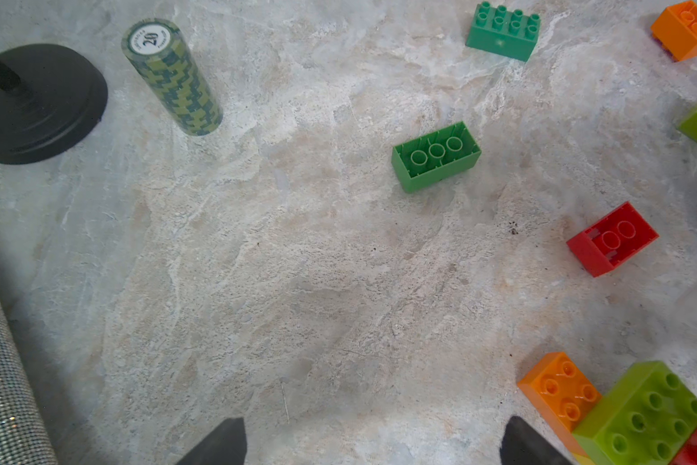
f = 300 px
How far apart are the upside-down green brick seen at (x=437, y=155) and the studs-up green brick seen at (x=503, y=30) in real space, point to point in inches? I get 5.8 in.
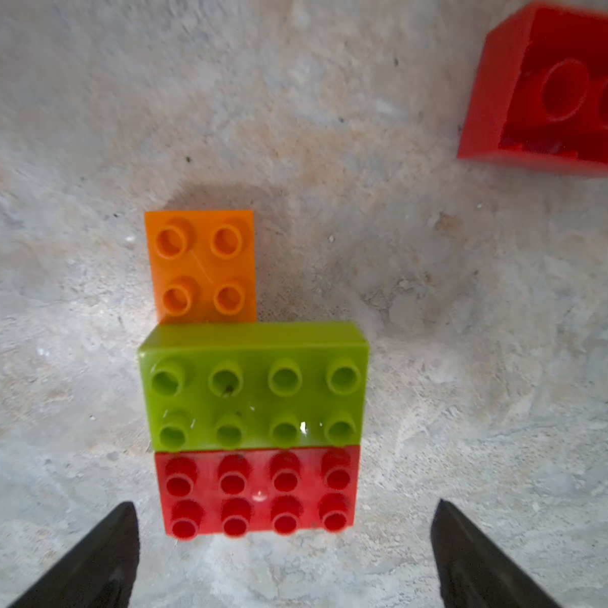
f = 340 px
How far apart are the orange brick seen at (x=200, y=262) and the upturned red brick seen at (x=577, y=89) in real space, point to point in inches? I get 4.4 in.
